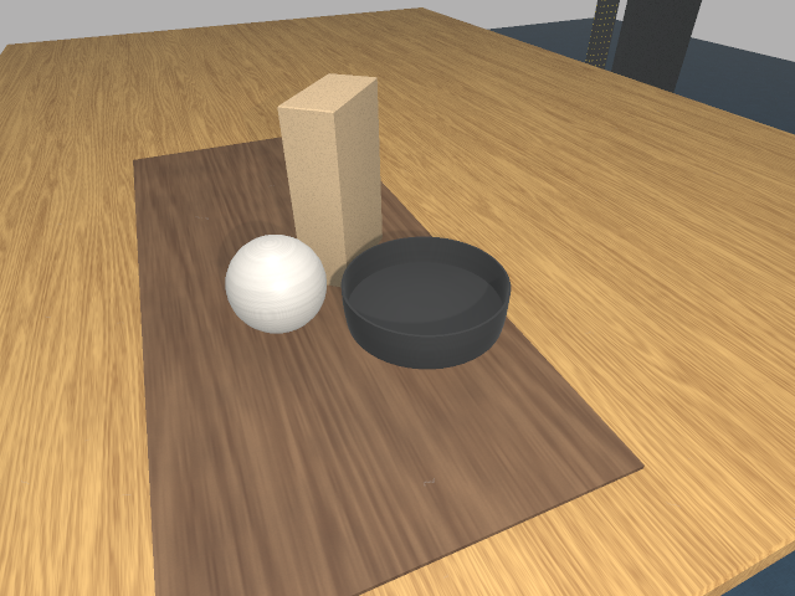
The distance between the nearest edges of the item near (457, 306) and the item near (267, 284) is 10 millimeters.
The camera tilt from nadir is 52°.
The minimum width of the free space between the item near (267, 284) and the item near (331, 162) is 16 millimeters.
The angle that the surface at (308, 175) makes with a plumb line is 0°.
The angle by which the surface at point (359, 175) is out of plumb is 0°.
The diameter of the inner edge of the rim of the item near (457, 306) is 114 millimeters.
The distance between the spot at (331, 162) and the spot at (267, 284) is 91 millimeters.
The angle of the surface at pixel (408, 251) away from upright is 2°.
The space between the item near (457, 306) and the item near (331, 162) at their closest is 6 millimeters.
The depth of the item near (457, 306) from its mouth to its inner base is 22 millimeters.
